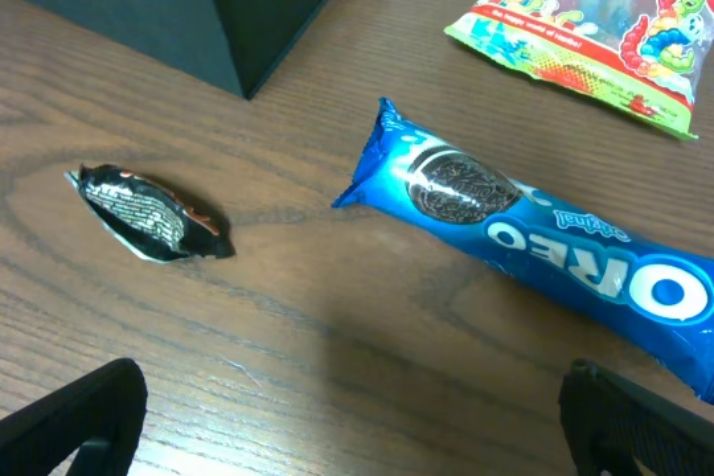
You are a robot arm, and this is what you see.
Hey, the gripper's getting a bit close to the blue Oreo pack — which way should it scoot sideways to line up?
right
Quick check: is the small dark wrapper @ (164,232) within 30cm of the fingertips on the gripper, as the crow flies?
yep
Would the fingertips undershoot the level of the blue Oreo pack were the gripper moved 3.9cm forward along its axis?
yep
